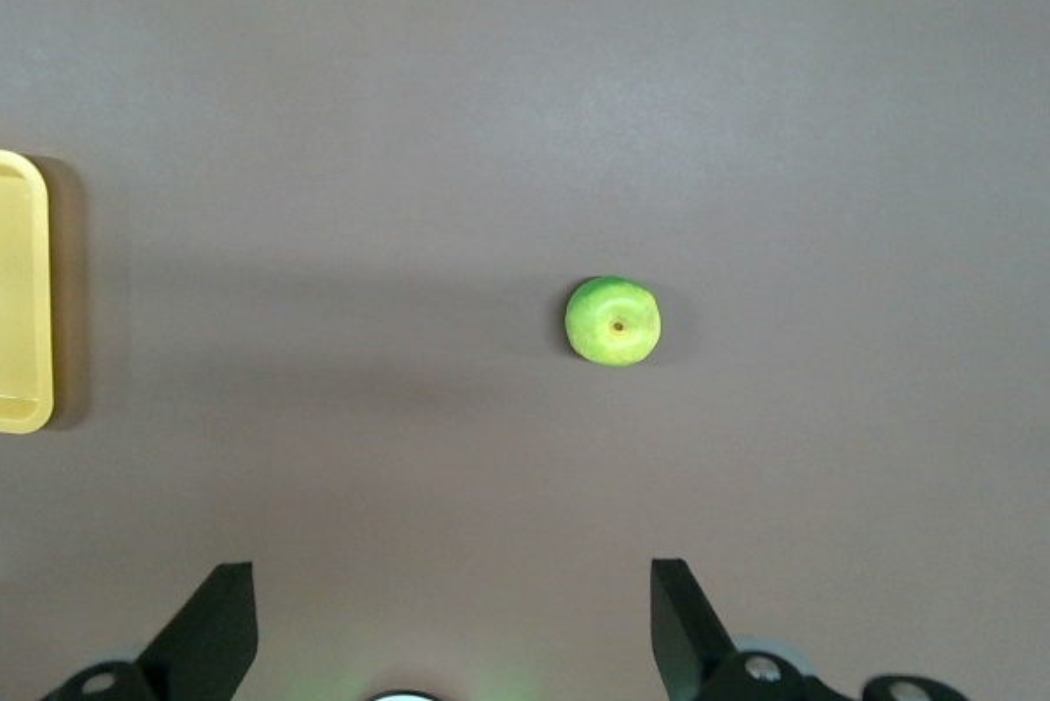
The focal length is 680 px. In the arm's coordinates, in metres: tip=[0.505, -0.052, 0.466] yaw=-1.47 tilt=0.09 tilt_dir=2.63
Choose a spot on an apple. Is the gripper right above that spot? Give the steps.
Apple: pixel (611, 320)
Spot straight below the gripper: (508, 295)
Offset right in the picture ≈ 0.087 m
Offset up in the picture ≈ -0.013 m
Picture right, in the arm's axes = (cos(yaw), sin(yaw)) = (cos(-1.47), sin(-1.47)) = (0.101, -0.995)
Picture up, in the arm's axes = (-sin(yaw), cos(yaw)) = (0.995, 0.101)
Move = offset right × picture right + offset up × picture up = 0.087 × (0.101, -0.995) + (-0.013) × (0.995, 0.101) = (-0.004, -0.088) m
New position = tip + move = (0.505, -0.052) + (-0.004, -0.088) = (0.501, -0.140) m
Distance to move = √((-0.004)² + (-0.088)²) = 0.088 m
Lined up (within 0.02 m)? 0.088 ≥ 0.02, so no
